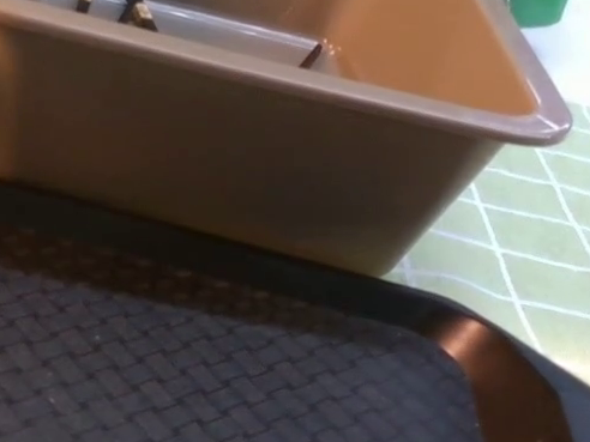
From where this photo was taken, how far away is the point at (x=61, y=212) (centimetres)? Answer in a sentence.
The image puts the point at (x=61, y=212) at a depth of 37.7 centimetres.
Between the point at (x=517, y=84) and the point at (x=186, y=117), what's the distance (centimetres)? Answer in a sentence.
The 3D distance between the point at (x=517, y=84) and the point at (x=186, y=117) comes to 11.6 centimetres.
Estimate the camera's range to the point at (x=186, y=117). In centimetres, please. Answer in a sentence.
The distance between the lens and the point at (x=186, y=117) is 36.0 centimetres.
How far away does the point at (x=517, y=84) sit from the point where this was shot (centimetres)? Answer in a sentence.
From where the picture was taken, the point at (x=517, y=84) is about 39.2 centimetres away.
